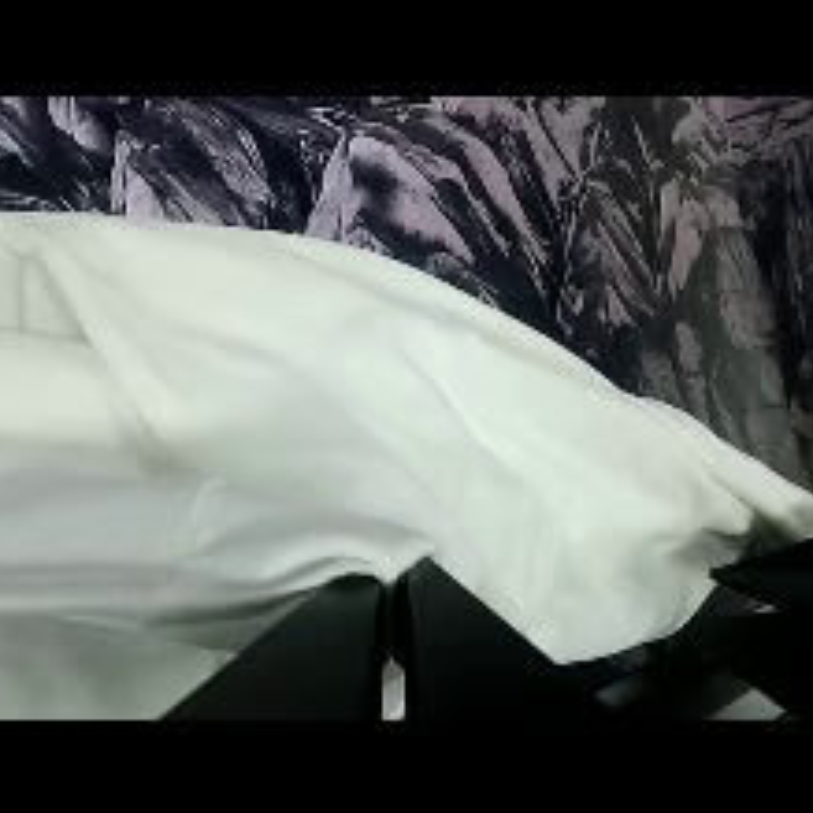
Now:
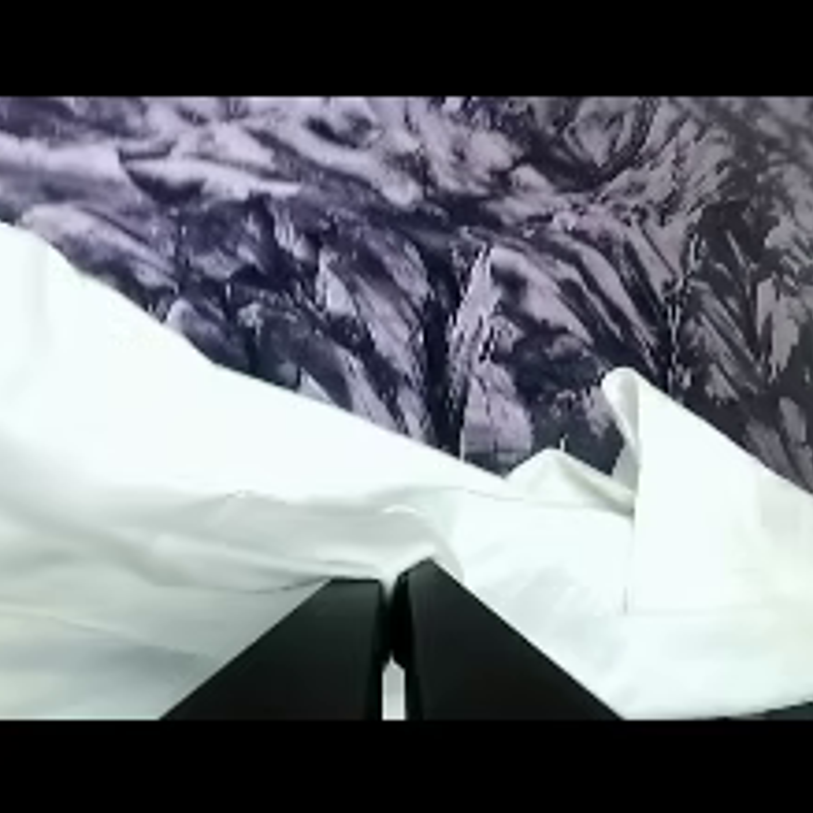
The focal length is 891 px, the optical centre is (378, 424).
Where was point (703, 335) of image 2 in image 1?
[599, 249]
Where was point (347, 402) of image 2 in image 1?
hidden
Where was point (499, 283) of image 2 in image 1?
[361, 185]
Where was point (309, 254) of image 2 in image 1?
[101, 142]
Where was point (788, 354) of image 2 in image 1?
[689, 269]
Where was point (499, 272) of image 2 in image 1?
[361, 170]
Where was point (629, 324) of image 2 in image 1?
[517, 237]
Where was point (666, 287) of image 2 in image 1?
[561, 189]
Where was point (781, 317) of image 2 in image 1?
[684, 225]
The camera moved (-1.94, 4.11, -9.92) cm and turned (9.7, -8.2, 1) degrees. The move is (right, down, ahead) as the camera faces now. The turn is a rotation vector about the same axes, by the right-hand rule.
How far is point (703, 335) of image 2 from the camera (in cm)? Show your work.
In image 1: (599, 249)
Lens distortion: small
Without the rotation = (599, 249) rotated by (-9.7, 8.2, -1) degrees = (733, 393)
Disparity in y = 393 - 335 = 58 px
Pixels from centre = 393 - 424 = -31 px
Depth = (focal length × move down - pixels from centre × move ahead) / disparity = (891 × 4.11 - (-31) × (-9.92)) / 58 = (3662.01 - 307.52) / 58 = 3354.49 / 58 = 57.8 cm
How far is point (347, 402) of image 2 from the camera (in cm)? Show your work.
In image 1: hidden, so can't triangulate
Estimated depth ≈ 43.6 cm
